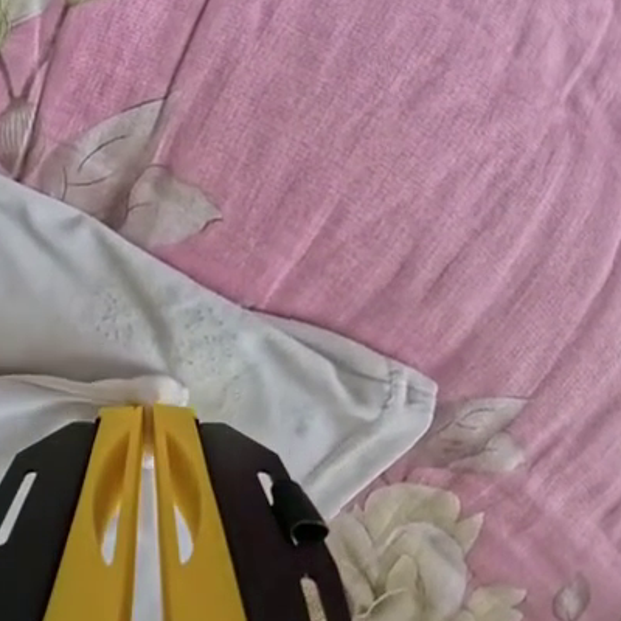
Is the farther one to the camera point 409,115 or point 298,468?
point 298,468

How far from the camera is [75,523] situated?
2.57 inches

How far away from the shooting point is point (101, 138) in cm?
15.5

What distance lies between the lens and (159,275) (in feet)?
0.547

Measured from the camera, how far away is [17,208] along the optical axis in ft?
0.522

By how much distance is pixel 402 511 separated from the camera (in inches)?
7.23

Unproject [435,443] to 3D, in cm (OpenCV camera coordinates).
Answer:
(5.3, 5.0, 17.6)

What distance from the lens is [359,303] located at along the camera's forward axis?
0.167 meters

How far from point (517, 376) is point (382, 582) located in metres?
0.113

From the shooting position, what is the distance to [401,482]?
18.2 cm

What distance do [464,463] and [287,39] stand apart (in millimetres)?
170

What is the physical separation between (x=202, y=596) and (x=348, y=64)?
0.528 feet

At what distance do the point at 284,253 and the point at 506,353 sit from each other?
0.090 m

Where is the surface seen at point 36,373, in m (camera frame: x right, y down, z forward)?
(-0.125, 0.026, 0.173)

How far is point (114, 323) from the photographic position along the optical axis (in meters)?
0.172

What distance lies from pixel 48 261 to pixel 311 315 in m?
0.112

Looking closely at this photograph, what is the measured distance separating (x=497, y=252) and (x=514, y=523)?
11.3 centimetres

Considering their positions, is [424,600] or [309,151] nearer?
[309,151]

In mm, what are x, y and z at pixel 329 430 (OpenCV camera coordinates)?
(9, 48, 178)

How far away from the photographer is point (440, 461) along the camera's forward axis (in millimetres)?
177

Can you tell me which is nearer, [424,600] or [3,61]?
[3,61]

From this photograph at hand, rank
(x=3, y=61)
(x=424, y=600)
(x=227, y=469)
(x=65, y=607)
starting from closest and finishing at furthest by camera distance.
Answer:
(x=65, y=607)
(x=227, y=469)
(x=3, y=61)
(x=424, y=600)

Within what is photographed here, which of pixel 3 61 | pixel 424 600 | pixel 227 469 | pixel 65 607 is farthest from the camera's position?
pixel 424 600
